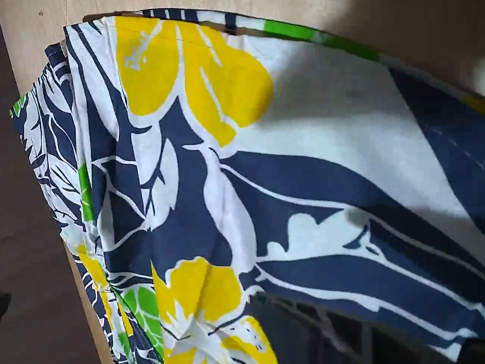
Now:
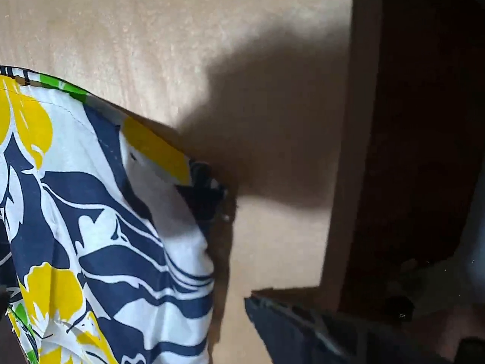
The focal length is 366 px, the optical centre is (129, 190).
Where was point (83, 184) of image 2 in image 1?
[317, 174]
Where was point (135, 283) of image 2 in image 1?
[372, 306]
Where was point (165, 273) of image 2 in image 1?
[473, 311]
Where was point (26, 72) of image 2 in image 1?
[233, 18]
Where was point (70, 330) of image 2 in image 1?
[214, 333]
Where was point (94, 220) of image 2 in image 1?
[319, 221]
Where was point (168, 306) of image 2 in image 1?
[453, 348]
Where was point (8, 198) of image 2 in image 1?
[158, 177]
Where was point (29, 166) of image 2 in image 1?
[197, 140]
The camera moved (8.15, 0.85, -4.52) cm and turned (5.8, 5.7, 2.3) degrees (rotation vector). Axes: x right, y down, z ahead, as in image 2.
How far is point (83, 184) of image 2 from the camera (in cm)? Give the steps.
In image 1: (317, 174)
Lens distortion: too large to triangulate
Depth by eye ≈ 18.7 cm
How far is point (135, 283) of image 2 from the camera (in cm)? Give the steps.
In image 1: (372, 306)
Lens distortion: too large to triangulate
Depth by eye ≈ 17.9 cm
